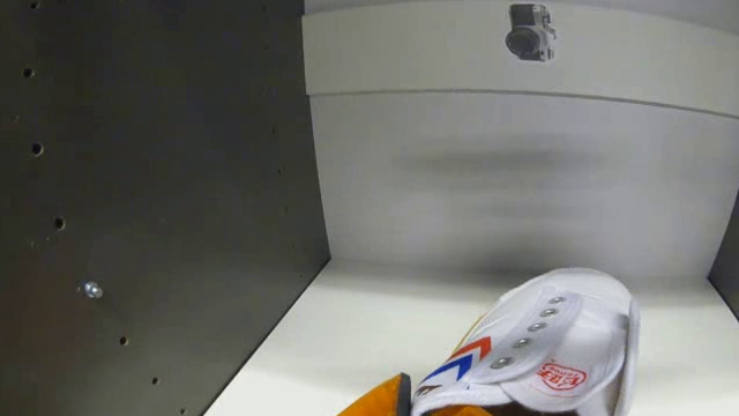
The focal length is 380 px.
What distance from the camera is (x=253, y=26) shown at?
8.15 inches

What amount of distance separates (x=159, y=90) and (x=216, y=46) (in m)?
0.05

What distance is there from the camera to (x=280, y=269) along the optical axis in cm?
26.0

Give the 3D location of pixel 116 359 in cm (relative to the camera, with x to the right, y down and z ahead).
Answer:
(-11.4, 7.3, 12.5)

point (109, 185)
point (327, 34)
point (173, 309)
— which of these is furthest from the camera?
point (327, 34)

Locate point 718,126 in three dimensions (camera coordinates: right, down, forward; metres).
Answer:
(0.241, -0.071, 0.174)

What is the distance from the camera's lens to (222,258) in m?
0.20

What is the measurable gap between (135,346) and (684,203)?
13.94 inches

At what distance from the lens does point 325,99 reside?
10.82 inches

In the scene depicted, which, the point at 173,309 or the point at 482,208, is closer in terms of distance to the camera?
the point at 173,309

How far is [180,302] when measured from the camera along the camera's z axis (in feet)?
0.56

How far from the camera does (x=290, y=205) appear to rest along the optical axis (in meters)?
0.27

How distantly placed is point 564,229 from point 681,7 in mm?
219

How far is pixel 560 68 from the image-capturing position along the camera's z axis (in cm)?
20.9

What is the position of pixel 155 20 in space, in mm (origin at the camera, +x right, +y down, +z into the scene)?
(-104, -101, 135)

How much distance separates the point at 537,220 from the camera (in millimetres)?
256

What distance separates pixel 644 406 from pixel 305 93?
33.0 cm

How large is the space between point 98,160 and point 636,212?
0.32 metres

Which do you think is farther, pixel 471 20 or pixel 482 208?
pixel 482 208

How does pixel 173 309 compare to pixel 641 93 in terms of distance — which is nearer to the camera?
pixel 173 309

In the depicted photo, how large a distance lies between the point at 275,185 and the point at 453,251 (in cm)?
14.7

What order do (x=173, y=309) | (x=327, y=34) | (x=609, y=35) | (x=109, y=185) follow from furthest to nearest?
(x=327, y=34), (x=609, y=35), (x=173, y=309), (x=109, y=185)

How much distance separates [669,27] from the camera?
166mm
